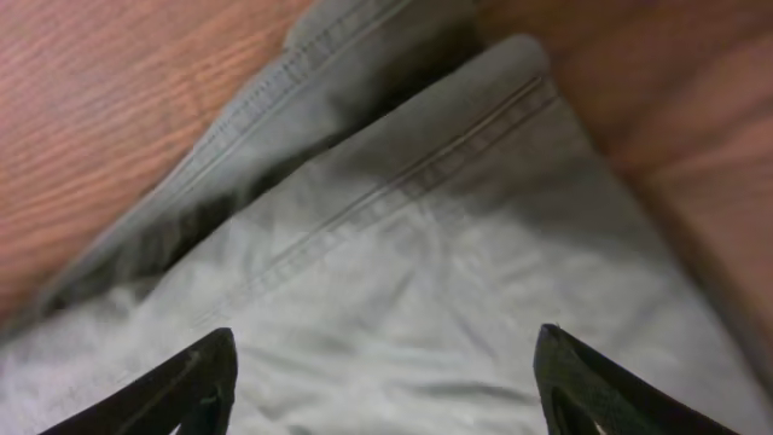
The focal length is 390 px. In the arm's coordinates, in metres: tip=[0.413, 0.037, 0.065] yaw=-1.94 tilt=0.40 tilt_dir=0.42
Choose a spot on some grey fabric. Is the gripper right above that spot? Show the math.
Grey fabric: pixel (454, 233)
Going straight down, the gripper lands at: (431, 277)
Offset right in the picture ~ 0.009 m
Offset up in the picture ~ 0.019 m
Picture right, in the arm's axes = (cos(yaw), sin(yaw)) = (cos(-1.94), sin(-1.94)) = (-0.361, -0.933)
Picture up, in the arm's axes = (-sin(yaw), cos(yaw)) = (0.933, -0.361)
Move = offset right * picture right + offset up * picture up = 0.009 * (-0.361, -0.933) + 0.019 * (0.933, -0.361) = (0.014, -0.015) m
Target = tip + move = (0.413, 0.037) + (0.014, -0.015) = (0.427, 0.022) m
Distance to move = sqrt(0.014**2 + (-0.015)**2) = 0.021 m
Lined up (within 0.02 m)? 0.021 >= 0.02, so no
